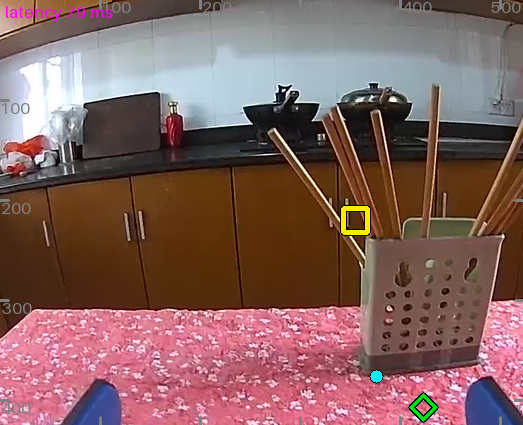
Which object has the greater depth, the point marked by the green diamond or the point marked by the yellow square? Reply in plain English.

The point marked by the yellow square is further.

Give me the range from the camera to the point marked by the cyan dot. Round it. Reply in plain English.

About 38 centimetres from the camera.

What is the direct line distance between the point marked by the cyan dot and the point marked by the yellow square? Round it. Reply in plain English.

About 115 centimetres apart.

